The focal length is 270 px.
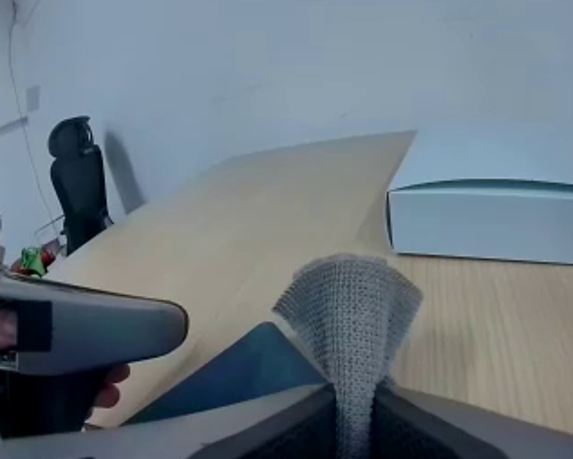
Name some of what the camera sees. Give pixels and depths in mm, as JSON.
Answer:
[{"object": "white box", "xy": [535, 221], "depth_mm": 140}, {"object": "grey cloth", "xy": [349, 315], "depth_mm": 96}]

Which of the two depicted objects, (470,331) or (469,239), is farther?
(469,239)

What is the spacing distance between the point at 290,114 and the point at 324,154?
31.7cm

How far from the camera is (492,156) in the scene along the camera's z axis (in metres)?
0.19

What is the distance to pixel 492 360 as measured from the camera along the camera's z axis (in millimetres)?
111

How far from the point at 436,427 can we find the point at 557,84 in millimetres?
896

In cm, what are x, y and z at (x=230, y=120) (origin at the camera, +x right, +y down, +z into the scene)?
(-21.9, -40.9, 102.6)

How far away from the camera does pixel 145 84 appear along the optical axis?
1154mm

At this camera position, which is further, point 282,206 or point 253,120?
point 253,120

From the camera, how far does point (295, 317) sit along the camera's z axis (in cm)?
11.5

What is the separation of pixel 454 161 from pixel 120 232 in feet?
2.05

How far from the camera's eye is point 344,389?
86 mm

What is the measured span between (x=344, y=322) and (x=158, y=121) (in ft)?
4.53

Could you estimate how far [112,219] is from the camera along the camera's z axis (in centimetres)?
186.5

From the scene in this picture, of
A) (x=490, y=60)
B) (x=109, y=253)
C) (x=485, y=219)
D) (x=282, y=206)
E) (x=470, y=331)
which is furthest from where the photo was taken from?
(x=490, y=60)

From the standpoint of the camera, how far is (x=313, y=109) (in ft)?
2.79

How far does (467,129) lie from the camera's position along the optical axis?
0.33 meters

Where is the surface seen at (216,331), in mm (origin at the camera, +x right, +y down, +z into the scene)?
(-57, 78, 209)
